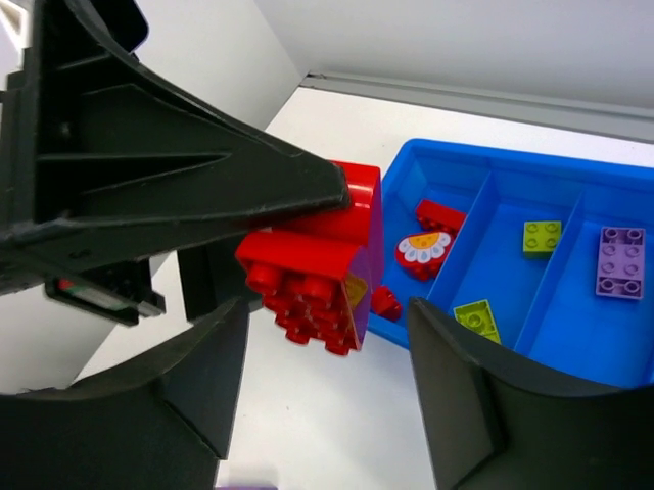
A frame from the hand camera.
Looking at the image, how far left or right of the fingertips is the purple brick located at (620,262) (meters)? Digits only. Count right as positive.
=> 0.243
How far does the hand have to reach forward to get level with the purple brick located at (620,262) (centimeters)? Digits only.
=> 12.5
